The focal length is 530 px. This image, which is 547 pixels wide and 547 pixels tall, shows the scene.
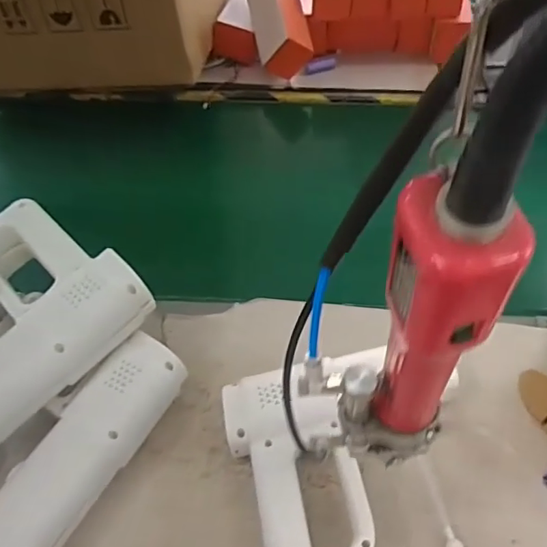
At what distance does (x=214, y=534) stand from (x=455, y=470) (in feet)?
0.72

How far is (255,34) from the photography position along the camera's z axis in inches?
35.31

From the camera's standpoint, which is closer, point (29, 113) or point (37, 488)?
point (37, 488)

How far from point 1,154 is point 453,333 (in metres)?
0.90

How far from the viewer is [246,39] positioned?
0.93 m

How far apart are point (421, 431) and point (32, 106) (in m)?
0.88

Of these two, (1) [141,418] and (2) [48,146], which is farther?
(2) [48,146]

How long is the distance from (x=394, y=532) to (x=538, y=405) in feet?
0.60

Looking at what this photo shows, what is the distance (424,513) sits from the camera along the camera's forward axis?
0.43 meters

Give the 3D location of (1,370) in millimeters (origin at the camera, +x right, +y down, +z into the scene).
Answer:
(-217, 80, 422)

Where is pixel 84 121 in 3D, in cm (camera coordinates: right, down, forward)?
(-32.3, -25.3, 95.2)

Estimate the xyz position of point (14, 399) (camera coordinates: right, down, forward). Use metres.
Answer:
(-0.209, 0.104, 0.425)

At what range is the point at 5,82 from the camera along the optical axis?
2.873ft

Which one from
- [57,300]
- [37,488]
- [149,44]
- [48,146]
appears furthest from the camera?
[48,146]

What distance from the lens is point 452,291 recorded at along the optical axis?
15.9cm

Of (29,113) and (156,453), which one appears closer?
(156,453)

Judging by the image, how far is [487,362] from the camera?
20.28 inches

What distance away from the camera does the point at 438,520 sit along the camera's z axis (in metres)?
0.43

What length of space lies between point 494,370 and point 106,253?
0.39 metres

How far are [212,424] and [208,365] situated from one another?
5.9 centimetres

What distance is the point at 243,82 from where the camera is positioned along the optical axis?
0.91 meters

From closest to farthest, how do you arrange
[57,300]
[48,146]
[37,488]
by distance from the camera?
[37,488], [57,300], [48,146]

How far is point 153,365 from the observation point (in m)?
0.48
